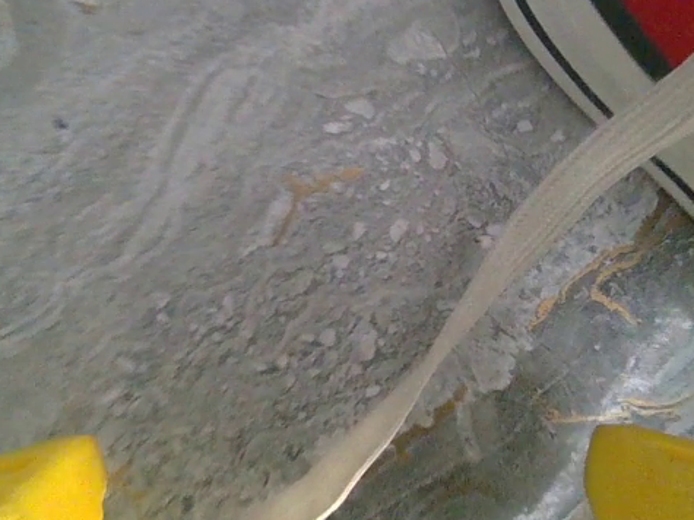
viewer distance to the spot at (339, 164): 11 cm
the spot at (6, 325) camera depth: 11 cm
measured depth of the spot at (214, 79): 11 cm
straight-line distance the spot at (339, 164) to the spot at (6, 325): 7 cm
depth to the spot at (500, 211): 11 cm
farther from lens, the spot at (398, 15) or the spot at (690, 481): The spot at (398, 15)
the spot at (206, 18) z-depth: 11 cm
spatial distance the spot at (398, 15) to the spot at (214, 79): 4 cm
